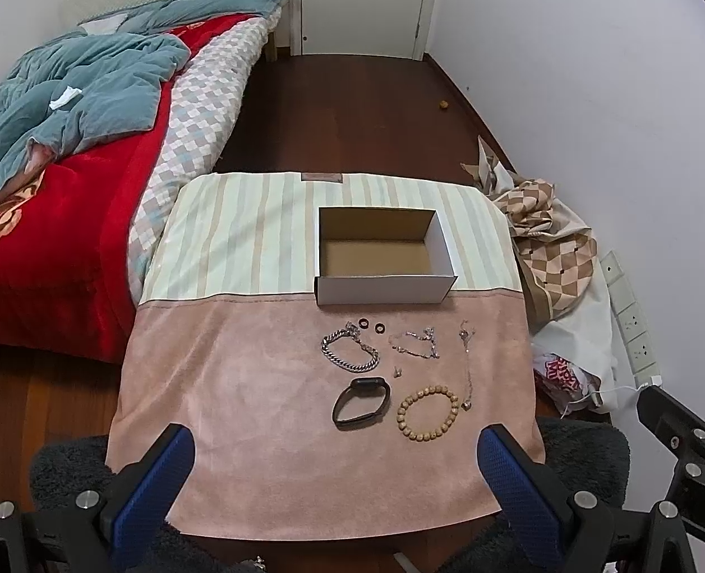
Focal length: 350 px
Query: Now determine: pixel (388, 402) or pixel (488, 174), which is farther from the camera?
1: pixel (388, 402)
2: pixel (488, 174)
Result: 2: pixel (488, 174)
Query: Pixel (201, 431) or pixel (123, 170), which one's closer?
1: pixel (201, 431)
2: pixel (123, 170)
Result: 1: pixel (201, 431)
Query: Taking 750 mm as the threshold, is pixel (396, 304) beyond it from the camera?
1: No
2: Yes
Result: 1: No
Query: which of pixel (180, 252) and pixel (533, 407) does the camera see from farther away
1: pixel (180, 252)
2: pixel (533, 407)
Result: 1: pixel (180, 252)
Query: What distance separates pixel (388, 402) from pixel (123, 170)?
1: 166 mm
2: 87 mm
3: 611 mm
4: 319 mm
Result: 3: 611 mm
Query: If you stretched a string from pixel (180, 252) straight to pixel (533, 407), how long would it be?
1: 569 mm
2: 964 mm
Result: 1: 569 mm
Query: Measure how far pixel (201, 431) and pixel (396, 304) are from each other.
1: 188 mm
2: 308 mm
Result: 2: 308 mm
